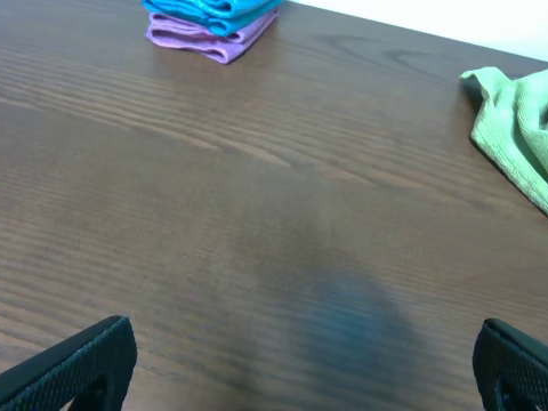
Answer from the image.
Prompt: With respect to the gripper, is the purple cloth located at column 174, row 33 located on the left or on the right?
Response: Left.

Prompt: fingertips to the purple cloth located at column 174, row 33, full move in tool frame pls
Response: 14.2 cm left / 6.4 cm up / 37.8 cm forward.

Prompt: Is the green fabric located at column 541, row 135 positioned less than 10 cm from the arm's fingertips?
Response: No.

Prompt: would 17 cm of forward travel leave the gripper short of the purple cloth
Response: Yes.

